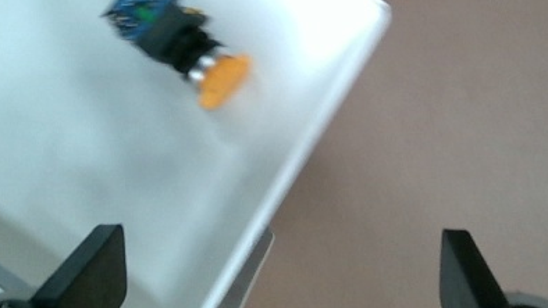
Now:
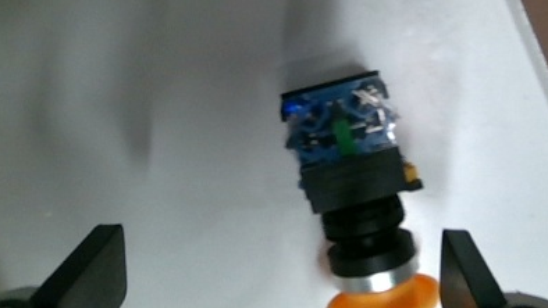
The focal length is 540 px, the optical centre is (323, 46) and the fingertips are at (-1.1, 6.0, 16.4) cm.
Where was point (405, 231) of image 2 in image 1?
[210, 38]
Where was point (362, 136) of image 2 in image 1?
[157, 10]
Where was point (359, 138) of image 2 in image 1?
[155, 12]
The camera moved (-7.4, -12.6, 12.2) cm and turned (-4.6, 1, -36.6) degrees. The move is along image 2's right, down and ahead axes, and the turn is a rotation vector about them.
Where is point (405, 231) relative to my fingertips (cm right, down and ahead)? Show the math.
Match in image 1: (210, 38)
Lens distortion: small
Corrected for the turn = (210, 38) rotated by (4.6, -1, 36.6) degrees = (241, -72)
Disparity in y = -72 - 231 = -303 px
Pixels from centre = -72 - 46 = -118 px
Depth = (focal length * move down - pixels from centre * move ahead) / disparity = (540 * (-12.6) - (-118) * 12.2) / (-303) = (-6804 - (-1439.6)) / (-303) = -5364.4 / (-303) = 17.7 cm
Right of the camera = (x - centre x) * depth / focal length = (405 - 323) * 17.7 / 540 = 2.7 cm
Down from the camera = (y - centre y) * depth / focal length = (231 - 46) * 17.7 / 540 = 6.1 cm
Offset = (right, down, depth) - fingertips = (2.7, 6.1, 17.7) - (-1.1, 6.0, 16.4) = (3.8, 0.1, 1.3) cm
If I closed now, would that point be between the fingertips? maybe
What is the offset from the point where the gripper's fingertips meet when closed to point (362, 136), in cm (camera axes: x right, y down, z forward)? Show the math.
Match in image 1: (157, 10)
Lens distortion: small
Corrected for the turn = (157, 10) rotated by (4.6, -1, 36.6) degrees = (214, -128)
Disparity in y = -128 - 136 = -264 px
Pixels from centre = -128 - 46 = -174 px
Depth = (focal length * move down - pixels from centre * move ahead) / disparity = (540 * (-12.6) - (-174) * 12.2) / (-264) = (-6804 - (-2122.8)) / (-264) = -4681.2 / (-264) = 17.7 cm
Right of the camera = (x - centre x) * depth / focal length = (362 - 323) * 17.7 / 540 = 1.3 cm
Down from the camera = (y - centre y) * depth / focal length = (136 - 46) * 17.7 / 540 = 3.0 cm
Offset = (right, down, depth) - fingertips = (1.3, 3.0, 17.7) - (-1.1, 6.0, 16.4) = (2.4, -3.0, 1.3) cm
If I closed now, would that point be between the fingertips? no
